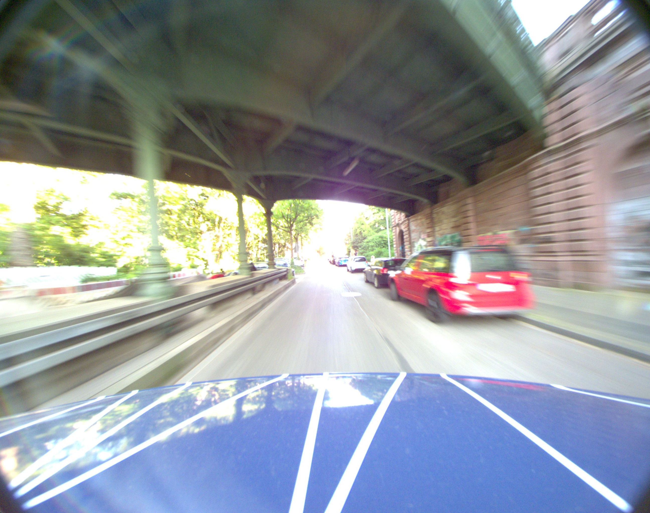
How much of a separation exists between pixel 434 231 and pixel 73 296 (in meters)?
18.0

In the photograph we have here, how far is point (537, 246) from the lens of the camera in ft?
25.4

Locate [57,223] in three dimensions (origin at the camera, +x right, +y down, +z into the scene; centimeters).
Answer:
(-2959, -394, 2512)

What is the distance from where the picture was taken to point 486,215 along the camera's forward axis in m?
10.2

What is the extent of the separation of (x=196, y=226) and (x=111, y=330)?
105 ft

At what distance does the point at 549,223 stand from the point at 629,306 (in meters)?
2.97

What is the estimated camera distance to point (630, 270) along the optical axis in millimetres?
5851

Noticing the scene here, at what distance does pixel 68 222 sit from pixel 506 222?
42.3m

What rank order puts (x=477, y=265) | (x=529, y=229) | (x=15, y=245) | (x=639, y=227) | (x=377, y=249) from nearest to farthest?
(x=477, y=265) < (x=639, y=227) < (x=529, y=229) < (x=15, y=245) < (x=377, y=249)

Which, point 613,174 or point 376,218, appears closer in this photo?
point 613,174

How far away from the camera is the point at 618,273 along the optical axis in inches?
240

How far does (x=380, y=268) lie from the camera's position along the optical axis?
1011 cm

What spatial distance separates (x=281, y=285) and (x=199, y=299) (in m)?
7.12

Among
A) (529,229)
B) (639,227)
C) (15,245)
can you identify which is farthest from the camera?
(15,245)

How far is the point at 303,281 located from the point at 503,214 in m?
11.8

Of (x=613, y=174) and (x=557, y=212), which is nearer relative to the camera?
(x=613, y=174)

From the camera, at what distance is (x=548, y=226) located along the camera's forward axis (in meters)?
7.24

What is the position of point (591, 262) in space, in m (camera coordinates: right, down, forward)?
(7.23, 0.10, 6.21)

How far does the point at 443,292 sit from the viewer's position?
14.9ft

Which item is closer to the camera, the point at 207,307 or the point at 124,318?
the point at 124,318

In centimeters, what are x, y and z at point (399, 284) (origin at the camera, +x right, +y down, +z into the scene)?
(216, 74, 675)

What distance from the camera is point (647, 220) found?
214 inches

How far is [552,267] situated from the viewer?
718 centimetres
